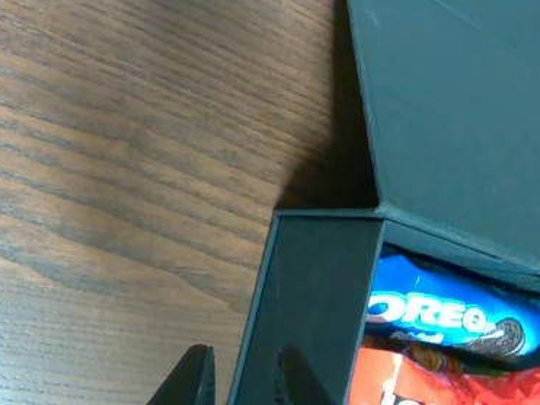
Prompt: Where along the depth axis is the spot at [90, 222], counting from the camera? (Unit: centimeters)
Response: That's 21.0 cm.

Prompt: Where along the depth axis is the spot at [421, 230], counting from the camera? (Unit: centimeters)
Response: That's 20.2 cm.

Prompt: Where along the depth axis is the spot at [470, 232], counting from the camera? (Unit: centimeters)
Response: That's 21.5 cm.

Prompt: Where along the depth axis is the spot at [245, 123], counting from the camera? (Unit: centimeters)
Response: That's 24.9 cm.

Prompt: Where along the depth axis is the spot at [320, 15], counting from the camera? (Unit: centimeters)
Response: That's 27.3 cm.

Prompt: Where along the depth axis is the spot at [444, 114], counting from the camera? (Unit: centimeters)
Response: That's 25.0 cm.

